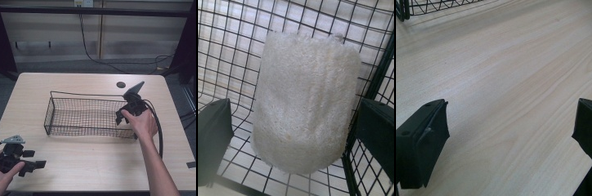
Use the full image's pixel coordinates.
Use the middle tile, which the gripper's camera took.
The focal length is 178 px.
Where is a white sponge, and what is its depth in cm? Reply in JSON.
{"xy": [306, 101], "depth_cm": 9.3}
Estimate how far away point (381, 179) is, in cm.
16.0
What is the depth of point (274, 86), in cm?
9.8
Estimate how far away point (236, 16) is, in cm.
15.6
